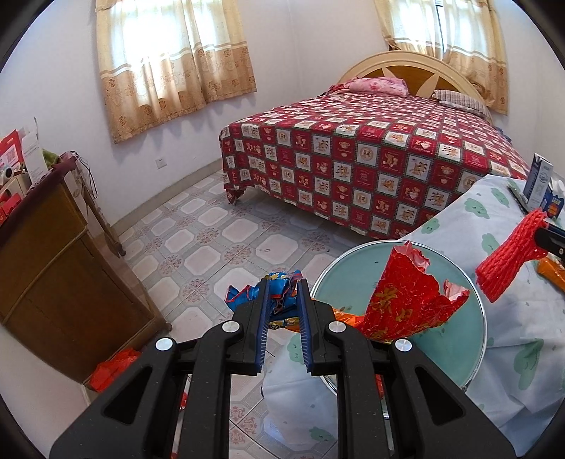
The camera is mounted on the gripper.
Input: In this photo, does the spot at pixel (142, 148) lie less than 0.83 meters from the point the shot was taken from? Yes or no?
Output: no
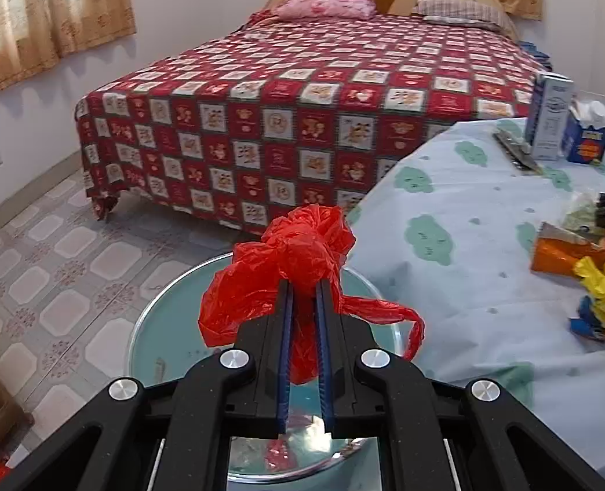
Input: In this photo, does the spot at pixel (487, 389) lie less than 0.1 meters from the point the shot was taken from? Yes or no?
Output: yes
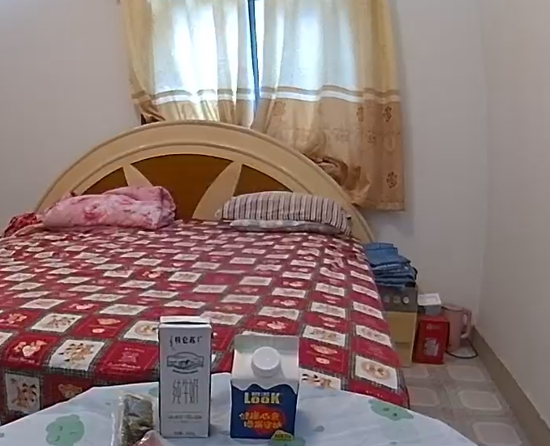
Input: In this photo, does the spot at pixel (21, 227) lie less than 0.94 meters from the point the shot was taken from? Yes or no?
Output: no
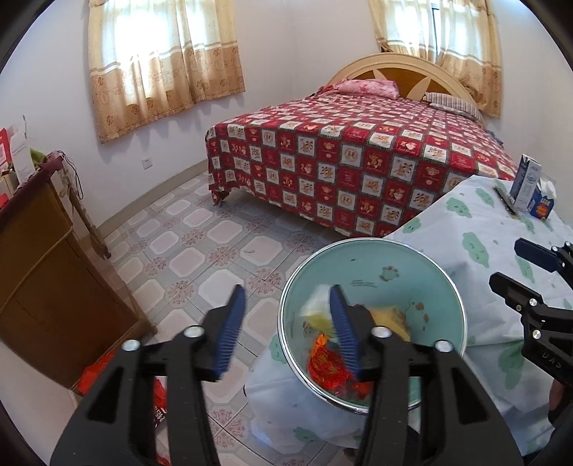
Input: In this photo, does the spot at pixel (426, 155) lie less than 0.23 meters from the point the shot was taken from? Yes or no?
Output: no
